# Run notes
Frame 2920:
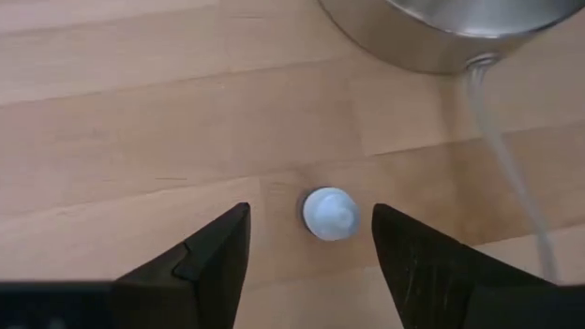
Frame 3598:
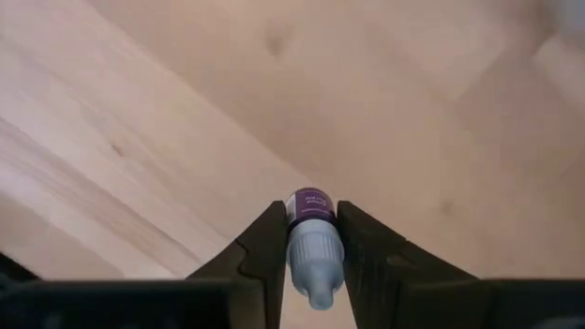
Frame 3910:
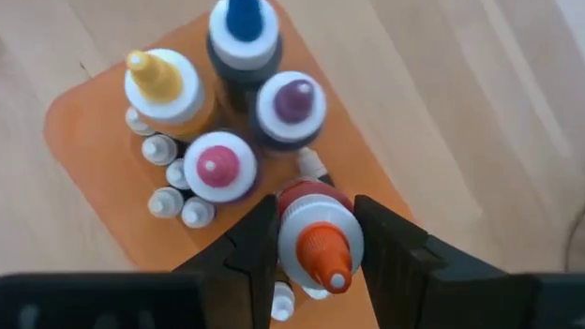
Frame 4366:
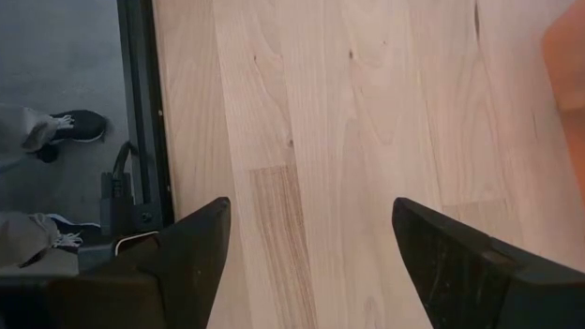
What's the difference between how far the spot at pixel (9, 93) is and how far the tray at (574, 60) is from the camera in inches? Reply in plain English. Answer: It's 29.6 inches farther away.
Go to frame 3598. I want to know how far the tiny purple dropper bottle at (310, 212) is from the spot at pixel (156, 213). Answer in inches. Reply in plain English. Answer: Best guess: 5.7 inches.
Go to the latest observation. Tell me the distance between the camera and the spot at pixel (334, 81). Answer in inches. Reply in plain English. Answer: That's 8.2 inches.
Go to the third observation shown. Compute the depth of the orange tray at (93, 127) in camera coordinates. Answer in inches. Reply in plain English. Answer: I'd estimate 7.6 inches.
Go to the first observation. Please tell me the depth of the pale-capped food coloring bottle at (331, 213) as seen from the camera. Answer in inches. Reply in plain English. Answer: Approximately 4.0 inches.
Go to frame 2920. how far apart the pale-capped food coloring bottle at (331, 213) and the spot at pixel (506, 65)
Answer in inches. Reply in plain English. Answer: That's roughly 4.9 inches.
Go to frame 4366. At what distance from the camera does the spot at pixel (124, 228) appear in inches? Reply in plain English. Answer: About 7.2 inches.
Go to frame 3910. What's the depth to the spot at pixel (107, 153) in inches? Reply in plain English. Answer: The camera is 7.7 inches from the spot at pixel (107, 153).
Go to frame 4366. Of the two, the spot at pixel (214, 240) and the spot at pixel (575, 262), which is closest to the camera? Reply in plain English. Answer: That's the spot at pixel (214, 240).
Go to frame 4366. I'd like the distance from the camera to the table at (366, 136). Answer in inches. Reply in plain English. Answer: The depth is 8.0 inches.
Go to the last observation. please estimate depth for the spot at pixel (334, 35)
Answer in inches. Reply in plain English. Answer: About 8.2 inches from the camera.
